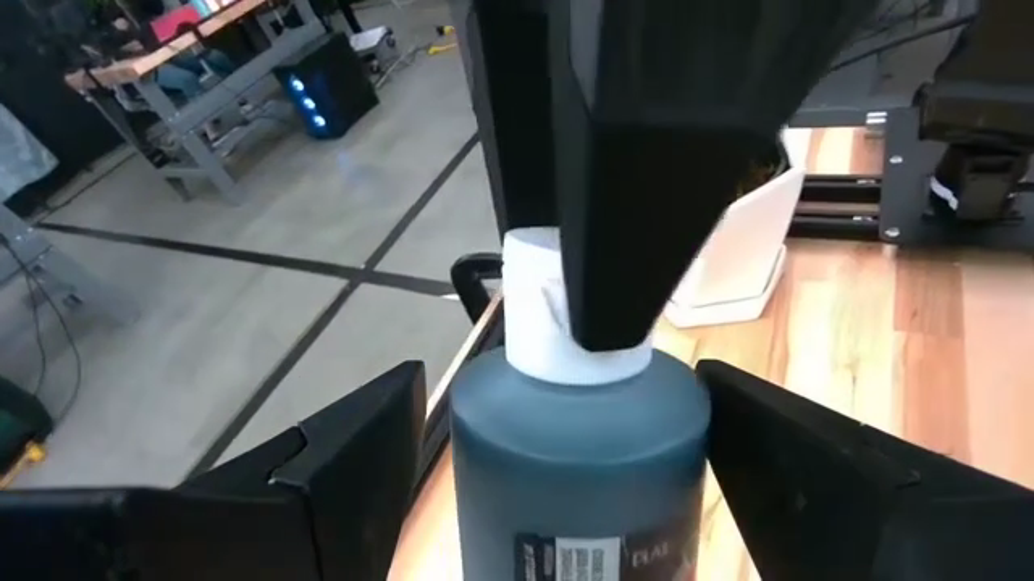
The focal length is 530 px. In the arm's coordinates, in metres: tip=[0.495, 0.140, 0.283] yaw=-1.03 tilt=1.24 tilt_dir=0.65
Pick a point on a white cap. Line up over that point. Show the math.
White cap: at (546, 355)
Spot straight below the gripper: (568, 387)
Gap right in the image ≈ 0.001 m
Gap up in the image ≈ -0.010 m, ignoring height (the point only appears above the landing spot because of the viewpoint)
Image right, in the arm's axes = (cos(yaw), sin(yaw)) = (cos(-1.03), sin(-1.03)) = (0.515, -0.857)
Image up, in the arm's axes = (-sin(yaw), cos(yaw)) = (0.857, 0.515)
Move = gap right × image right + gap up × image up = 0.001 × (0.515, -0.857) + (-0.010) × (0.857, 0.515) = (-0.008, -0.006) m
Target = tip + move = (0.495, 0.140) + (-0.008, -0.006) = (0.487, 0.134) m
Distance to move = √((-0.008)² + (-0.006)²) = 0.010 m
Lined up before the move (within 0.02 m)? 0.010 < 0.02, so yes
